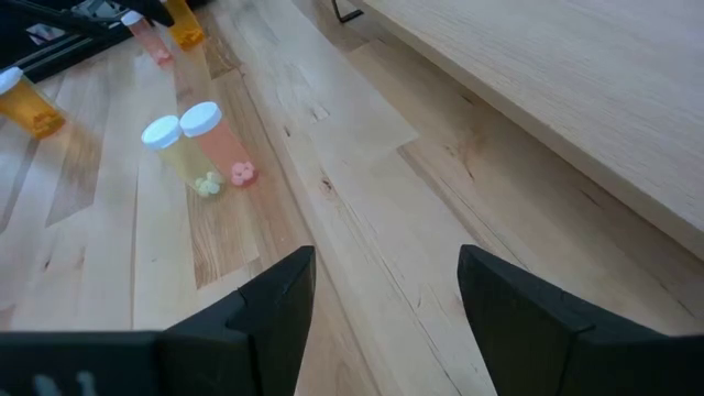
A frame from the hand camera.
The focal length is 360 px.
**Give me the fingertip distance to the pink medicine bottle seen at (204, 124). Roughly is fine.**
Around 7 inches.

**Is the gripper more to the left than the yellowish bottle seen at (177, 149) is? True or false?**
False.

**From the camera, how far is the yellowish bottle seen at (177, 149)? Roughly is fine.**
Around 9 inches.

